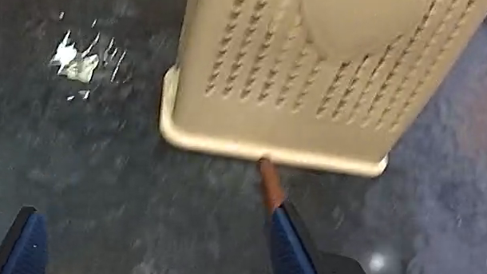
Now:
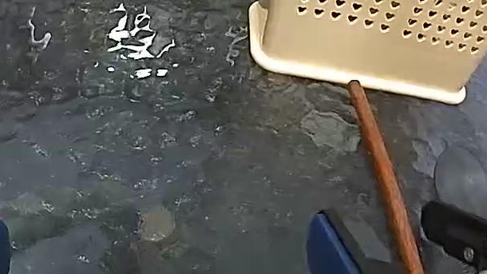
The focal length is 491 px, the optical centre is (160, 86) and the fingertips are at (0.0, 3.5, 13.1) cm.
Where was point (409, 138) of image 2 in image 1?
[322, 212]
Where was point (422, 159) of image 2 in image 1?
[334, 233]
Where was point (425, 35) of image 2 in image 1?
[340, 113]
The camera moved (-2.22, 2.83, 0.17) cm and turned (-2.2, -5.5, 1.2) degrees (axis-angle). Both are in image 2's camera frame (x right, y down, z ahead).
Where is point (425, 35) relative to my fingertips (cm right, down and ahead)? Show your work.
Match in image 1: (340, 113)
Lens distortion: too large to triangulate
Estimated depth ≈ 22.2 cm
Right of the camera ≈ 13.4 cm
Down from the camera ≈ -2.6 cm
From the fingertips = (right, down, depth) - fingertips = (13.4, -2.6, 22.2) - (0.0, 3.5, 13.1) = (13.4, -6.1, 9.1) cm
Would the fingertips close on that exact spot? no
